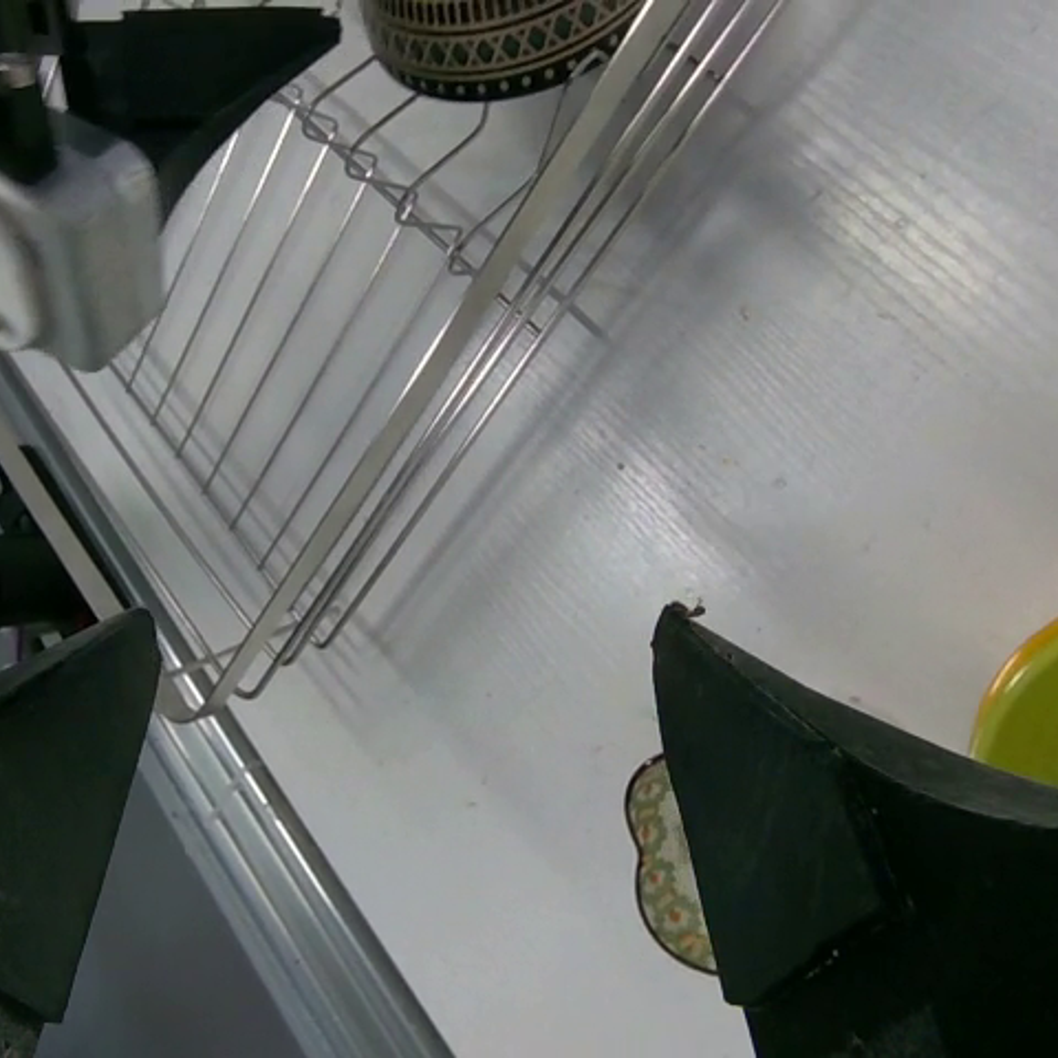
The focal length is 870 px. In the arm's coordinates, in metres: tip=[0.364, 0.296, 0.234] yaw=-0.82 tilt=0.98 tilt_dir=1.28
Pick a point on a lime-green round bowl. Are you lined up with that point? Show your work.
Lime-green round bowl: pixel (1048, 717)
Where the gripper would land, going straight down: (777, 540)
Error right in the image ~ 0.088 m
Error up in the image ~ -0.034 m
Image right, in the arm's axes = (cos(yaw), sin(yaw)) = (cos(-0.82), sin(-0.82)) = (0.682, -0.731)
Image up, in the arm's axes = (-sin(yaw), cos(yaw)) = (0.731, 0.682)
Move = error right * image right + error up * image up = 0.088 * (0.682, -0.731) + (-0.034) * (0.731, 0.682) = (0.035, -0.088) m
Goal = tip + move = (0.364, 0.296) + (0.035, -0.088) = (0.399, 0.208) m
Distance to move = sqrt(0.035**2 + (-0.088)**2) = 0.095 m
Lined up (within 0.02 m)? 0.095 >= 0.02, so no
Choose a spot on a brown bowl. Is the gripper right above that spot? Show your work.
Brown bowl: pixel (450, 49)
Where the gripper would land, going straight down: (777, 540)
Error right in the image ~ -0.071 m
Error up in the image ~ 0.157 m
Image right, in the arm's axes = (cos(yaw), sin(yaw)) = (cos(-0.82), sin(-0.82)) = (0.682, -0.731)
Image up, in the arm's axes = (-sin(yaw), cos(yaw)) = (0.731, 0.682)
Move = error right * image right + error up * image up = -0.071 * (0.682, -0.731) + 0.157 * (0.731, 0.682) = (0.066, 0.159) m
Goal = tip + move = (0.364, 0.296) + (0.066, 0.159) = (0.430, 0.455) m
Distance to move = sqrt(0.066**2 + 0.159**2) = 0.172 m
Lined up (within 0.02 m)? 0.172 >= 0.02, so no
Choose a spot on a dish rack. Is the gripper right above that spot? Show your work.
Dish rack: pixel (382, 252)
Where the gripper would land, going straight down: (777, 540)
Error right in the image ~ -0.187 m
Error up in the image ~ 0.129 m
Image right, in the arm's axes = (cos(yaw), sin(yaw)) = (cos(-0.82), sin(-0.82)) = (0.682, -0.731)
Image up, in the arm's axes = (-sin(yaw), cos(yaw)) = (0.731, 0.682)
Move = error right * image right + error up * image up = -0.187 * (0.682, -0.731) + 0.129 * (0.731, 0.682) = (-0.033, 0.225) m
Goal = tip + move = (0.364, 0.296) + (-0.033, 0.225) = (0.331, 0.521) m
Distance to move = sqrt((-0.033)**2 + 0.225**2) = 0.227 m
Lined up (within 0.02 m)? 0.227 >= 0.02, so no
